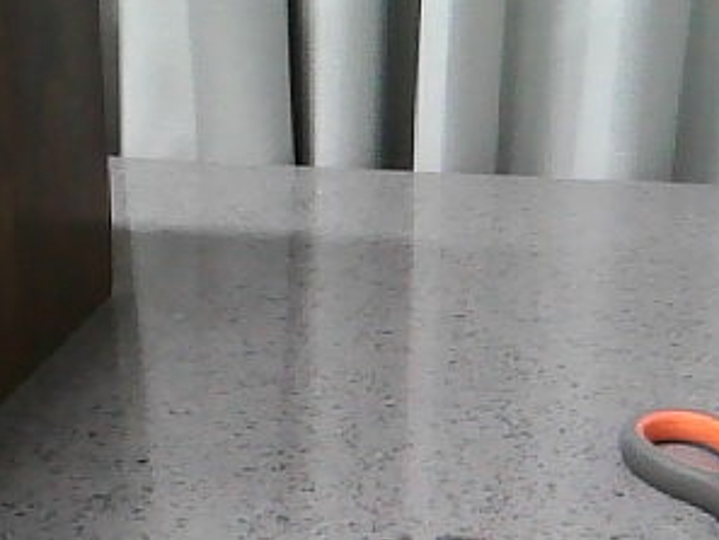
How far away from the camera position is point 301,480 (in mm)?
361

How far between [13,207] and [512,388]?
184 mm

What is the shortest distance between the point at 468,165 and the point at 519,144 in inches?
1.56

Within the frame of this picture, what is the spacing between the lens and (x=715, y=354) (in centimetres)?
46.5

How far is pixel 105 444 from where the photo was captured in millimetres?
381

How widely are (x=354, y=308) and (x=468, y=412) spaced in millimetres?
113

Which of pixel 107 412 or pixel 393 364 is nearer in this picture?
pixel 107 412

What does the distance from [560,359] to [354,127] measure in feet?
1.080

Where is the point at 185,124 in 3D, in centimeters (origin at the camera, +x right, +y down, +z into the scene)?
(-10.9, -9.1, 75.4)

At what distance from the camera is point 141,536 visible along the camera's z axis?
0.329m

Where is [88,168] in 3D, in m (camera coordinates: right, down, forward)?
(-0.105, -0.040, 0.472)

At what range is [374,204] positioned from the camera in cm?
66.8

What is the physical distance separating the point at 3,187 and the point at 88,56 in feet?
0.296

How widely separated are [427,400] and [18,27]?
18.6cm

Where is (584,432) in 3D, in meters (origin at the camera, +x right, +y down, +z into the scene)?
(0.076, 0.055, 0.396)

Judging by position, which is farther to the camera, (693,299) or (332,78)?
(332,78)

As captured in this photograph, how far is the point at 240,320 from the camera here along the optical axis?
1.607 feet

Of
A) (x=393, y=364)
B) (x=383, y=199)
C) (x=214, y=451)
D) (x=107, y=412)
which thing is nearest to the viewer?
(x=214, y=451)

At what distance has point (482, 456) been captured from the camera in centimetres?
37.7

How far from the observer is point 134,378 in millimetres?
430

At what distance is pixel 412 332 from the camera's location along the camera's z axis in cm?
48.2

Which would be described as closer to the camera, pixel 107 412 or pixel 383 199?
pixel 107 412

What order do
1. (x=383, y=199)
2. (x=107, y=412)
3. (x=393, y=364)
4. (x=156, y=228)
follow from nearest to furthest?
(x=107, y=412)
(x=393, y=364)
(x=156, y=228)
(x=383, y=199)
